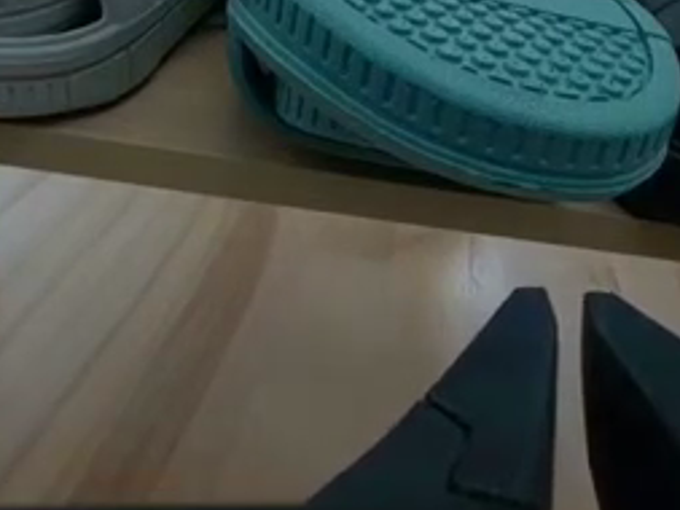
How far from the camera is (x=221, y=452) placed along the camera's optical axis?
36.7 cm

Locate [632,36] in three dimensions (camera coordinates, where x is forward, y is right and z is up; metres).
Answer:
(0.191, 0.068, 0.051)

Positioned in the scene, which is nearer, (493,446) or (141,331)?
(493,446)

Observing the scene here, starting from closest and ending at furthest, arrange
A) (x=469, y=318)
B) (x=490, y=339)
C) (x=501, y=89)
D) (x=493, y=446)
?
(x=493, y=446) → (x=490, y=339) → (x=501, y=89) → (x=469, y=318)

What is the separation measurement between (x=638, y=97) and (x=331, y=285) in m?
0.33

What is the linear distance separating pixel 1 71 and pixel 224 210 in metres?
0.32

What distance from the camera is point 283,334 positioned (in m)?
0.44

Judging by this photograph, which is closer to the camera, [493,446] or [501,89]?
[493,446]

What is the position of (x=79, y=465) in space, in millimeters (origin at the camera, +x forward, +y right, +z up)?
(353, -95, -78)

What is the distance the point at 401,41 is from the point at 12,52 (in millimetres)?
111

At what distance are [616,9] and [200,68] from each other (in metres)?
0.15

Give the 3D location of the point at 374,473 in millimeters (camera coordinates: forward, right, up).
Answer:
(64, 3, -16)

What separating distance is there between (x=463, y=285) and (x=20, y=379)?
0.23 meters

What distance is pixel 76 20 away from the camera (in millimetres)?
249

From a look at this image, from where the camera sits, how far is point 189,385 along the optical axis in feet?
1.31

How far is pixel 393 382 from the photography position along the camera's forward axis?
0.42m

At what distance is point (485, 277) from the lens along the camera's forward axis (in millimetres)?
517

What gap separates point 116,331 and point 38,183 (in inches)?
6.26

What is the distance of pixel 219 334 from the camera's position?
43.4cm

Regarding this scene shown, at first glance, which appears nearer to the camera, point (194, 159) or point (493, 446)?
point (493, 446)

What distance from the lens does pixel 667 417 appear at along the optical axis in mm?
69

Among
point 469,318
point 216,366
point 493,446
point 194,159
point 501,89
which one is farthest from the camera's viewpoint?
point 469,318

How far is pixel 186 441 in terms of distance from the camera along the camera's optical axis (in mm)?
370
